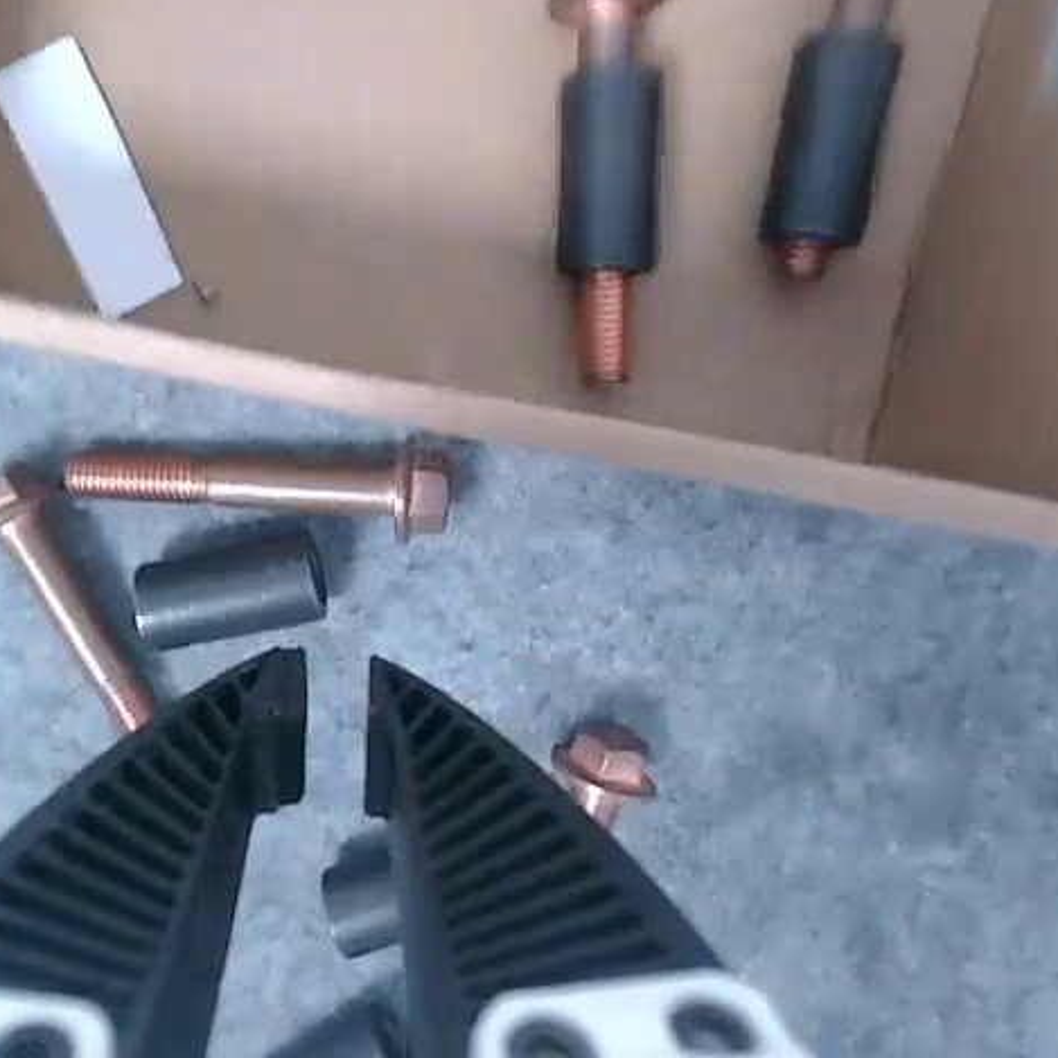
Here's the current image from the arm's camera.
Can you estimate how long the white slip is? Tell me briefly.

Around 51 millimetres long.

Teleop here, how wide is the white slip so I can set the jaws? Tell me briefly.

About 19 millimetres across.

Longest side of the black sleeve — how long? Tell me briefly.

That's around 36 millimetres.

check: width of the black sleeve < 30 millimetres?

Yes

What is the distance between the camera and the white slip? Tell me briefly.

Around 194 millimetres.

